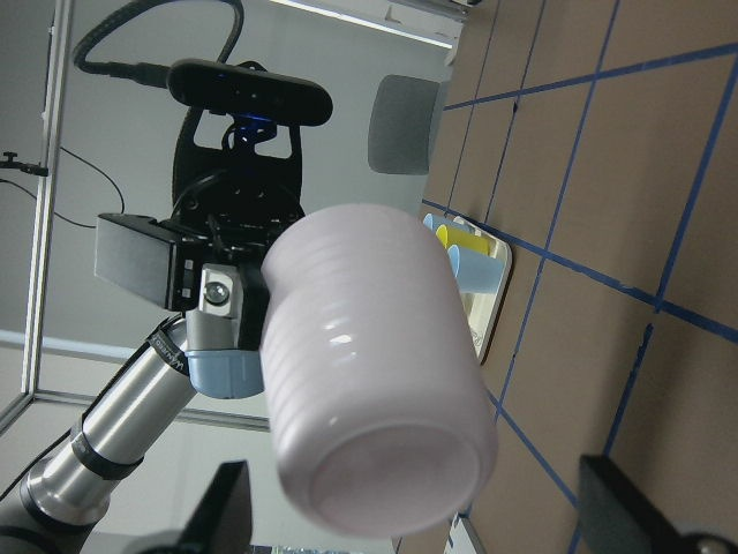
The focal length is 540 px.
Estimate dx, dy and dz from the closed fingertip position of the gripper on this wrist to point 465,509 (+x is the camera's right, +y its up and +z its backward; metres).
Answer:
(0.137, -0.311, -0.690)

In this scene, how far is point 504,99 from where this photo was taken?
0.992m

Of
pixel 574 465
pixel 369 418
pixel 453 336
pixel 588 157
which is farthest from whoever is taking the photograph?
pixel 588 157

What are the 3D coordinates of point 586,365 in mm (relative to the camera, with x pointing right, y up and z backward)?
(246, -101, -615)

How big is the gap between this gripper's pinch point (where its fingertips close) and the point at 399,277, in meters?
0.059

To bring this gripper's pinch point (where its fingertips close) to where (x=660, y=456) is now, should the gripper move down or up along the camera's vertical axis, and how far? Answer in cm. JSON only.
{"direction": "down", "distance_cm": 10.5}

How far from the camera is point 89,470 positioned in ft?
1.439

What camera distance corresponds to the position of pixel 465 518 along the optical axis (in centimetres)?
85.0

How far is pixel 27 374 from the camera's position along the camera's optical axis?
1.425 m

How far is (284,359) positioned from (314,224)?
5.5 cm

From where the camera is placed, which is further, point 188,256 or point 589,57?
point 589,57

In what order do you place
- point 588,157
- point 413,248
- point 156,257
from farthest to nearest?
1. point 588,157
2. point 156,257
3. point 413,248

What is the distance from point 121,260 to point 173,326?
0.633 ft

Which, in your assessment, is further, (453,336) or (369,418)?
(453,336)

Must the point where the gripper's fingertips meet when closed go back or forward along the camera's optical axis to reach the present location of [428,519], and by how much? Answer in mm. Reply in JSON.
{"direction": "forward", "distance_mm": 21}

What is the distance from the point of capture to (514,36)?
3.288 ft

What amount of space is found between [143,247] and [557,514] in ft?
1.906

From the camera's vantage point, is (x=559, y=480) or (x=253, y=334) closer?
(x=253, y=334)

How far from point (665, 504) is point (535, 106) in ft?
2.017

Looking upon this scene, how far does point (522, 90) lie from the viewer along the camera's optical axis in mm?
924

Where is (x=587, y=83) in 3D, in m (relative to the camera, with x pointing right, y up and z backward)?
(0.290, 0.260, -0.719)

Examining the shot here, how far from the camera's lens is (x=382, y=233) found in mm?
189

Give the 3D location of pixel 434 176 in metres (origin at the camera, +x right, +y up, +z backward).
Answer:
(0.160, 0.257, -1.365)

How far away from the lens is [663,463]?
47.8 cm

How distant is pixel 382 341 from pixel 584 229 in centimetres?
58.2

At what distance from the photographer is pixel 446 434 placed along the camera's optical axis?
0.499 feet
